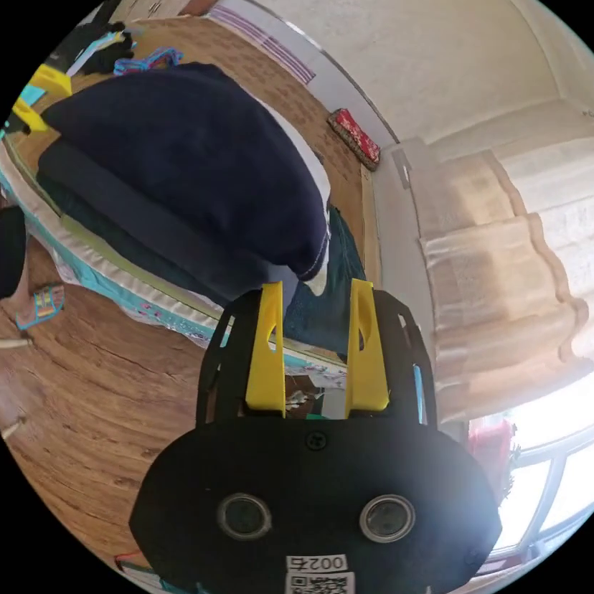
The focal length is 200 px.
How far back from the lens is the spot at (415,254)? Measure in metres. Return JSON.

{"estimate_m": 1.036}

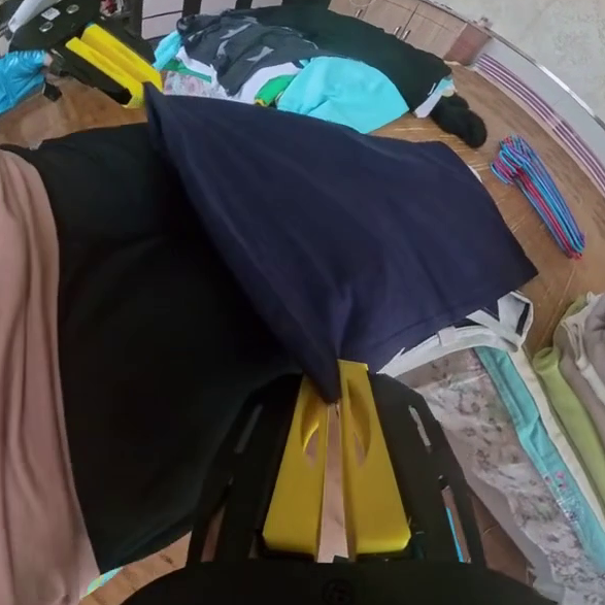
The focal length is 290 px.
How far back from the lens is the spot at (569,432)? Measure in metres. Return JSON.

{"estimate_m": 0.373}

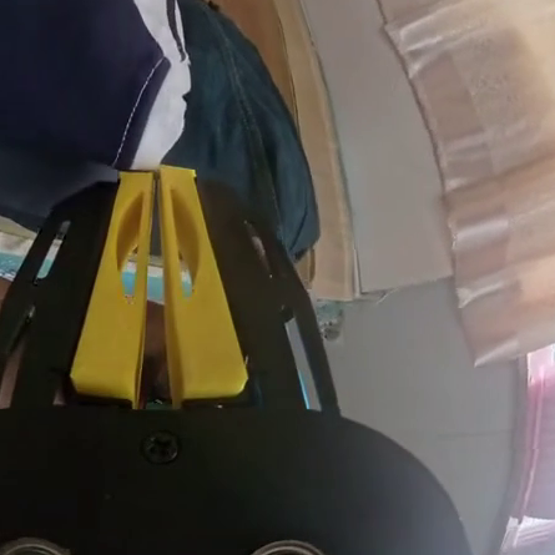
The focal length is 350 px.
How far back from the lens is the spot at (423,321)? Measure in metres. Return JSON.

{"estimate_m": 1.209}

